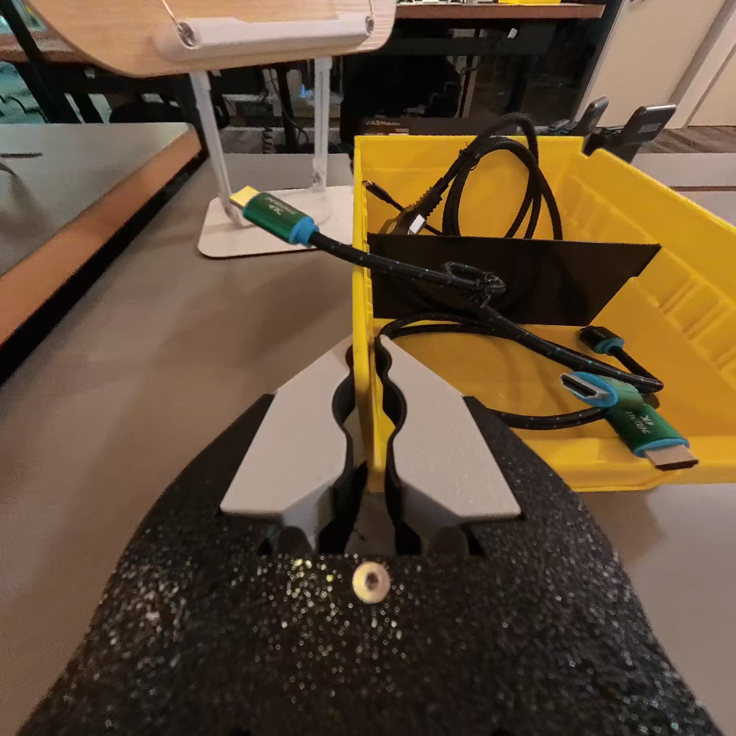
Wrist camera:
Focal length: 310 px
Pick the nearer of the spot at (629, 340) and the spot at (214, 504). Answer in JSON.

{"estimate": "spot at (214, 504)"}

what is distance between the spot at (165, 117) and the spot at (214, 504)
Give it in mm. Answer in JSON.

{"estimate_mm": 2552}

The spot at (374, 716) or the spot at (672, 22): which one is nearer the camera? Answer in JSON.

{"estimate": "spot at (374, 716)"}

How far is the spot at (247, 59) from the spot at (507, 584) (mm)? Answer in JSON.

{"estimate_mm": 375}

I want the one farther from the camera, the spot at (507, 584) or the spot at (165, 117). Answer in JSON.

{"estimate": "spot at (165, 117)"}

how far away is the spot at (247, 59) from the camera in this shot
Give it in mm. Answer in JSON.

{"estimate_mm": 255}

